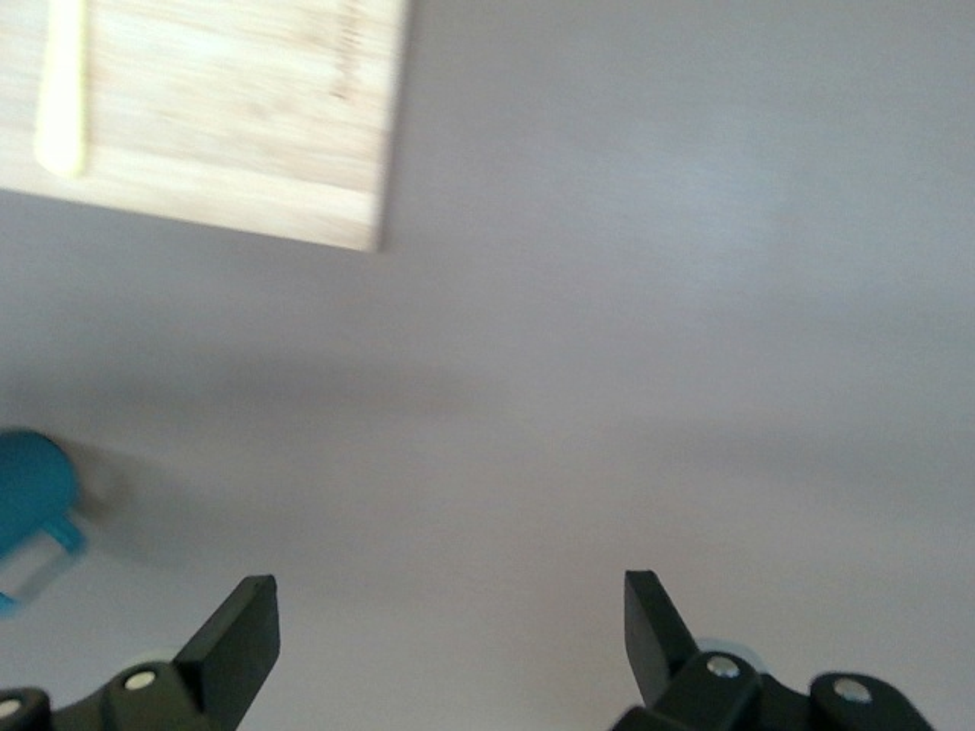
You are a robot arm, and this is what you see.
What is the remaining forward travel for the fingers to reach the cutting board @ 241,113? -> ~8.4 inches
Looking at the gripper, is the cutting board @ 241,113 off to its left or its right? -> left
